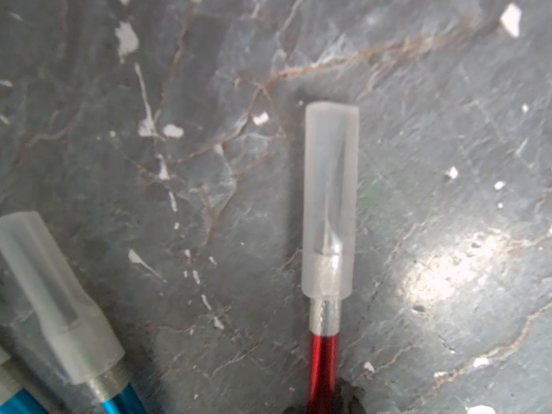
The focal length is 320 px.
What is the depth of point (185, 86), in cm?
7.3
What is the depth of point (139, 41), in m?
0.071
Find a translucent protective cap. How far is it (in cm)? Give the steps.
Pixel: (324, 253)
Endpoints: (304, 200), (355, 201)
Span in the image = √((355 − 304)² + (201 − 200)²) = 51 px
Physical span ≈ 1.2 cm
Depth = focal length × physical span ÷ span in the image = 320 × 1.2 ÷ 51 = 7.5 cm
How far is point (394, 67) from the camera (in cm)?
7.2
